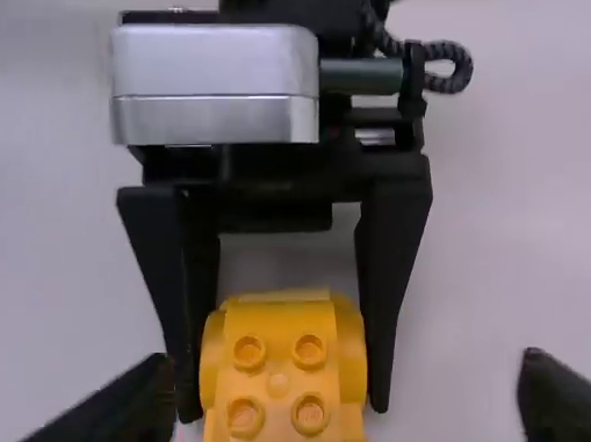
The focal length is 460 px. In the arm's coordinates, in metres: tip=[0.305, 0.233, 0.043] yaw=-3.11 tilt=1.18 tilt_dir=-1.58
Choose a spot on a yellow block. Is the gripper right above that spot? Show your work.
Yellow block: pixel (283, 367)
Where the gripper would land: (338, 418)
Gap right in the image: about -0.016 m
Gap up in the image: about 0.013 m
Image right, in the arm's axes = (cos(yaw), sin(yaw)) = (cos(-3.11), sin(-3.11)) = (-1.000, -0.032)
Image up, in the arm's axes = (-sin(yaw), cos(yaw)) = (0.032, -1.000)
Move = gap right * image right + gap up * image up = -0.016 * (-1.000, -0.032) + 0.013 * (0.032, -1.000) = (0.016, -0.012) m
Goal = tip + move = (0.305, 0.233) + (0.016, -0.012) = (0.321, 0.221) m
Distance to move = sqrt(0.016^2 + (-0.012)^2) = 0.02000 m
Lined up (within 0.02 m)? 0.02000 >= 0.02, so no
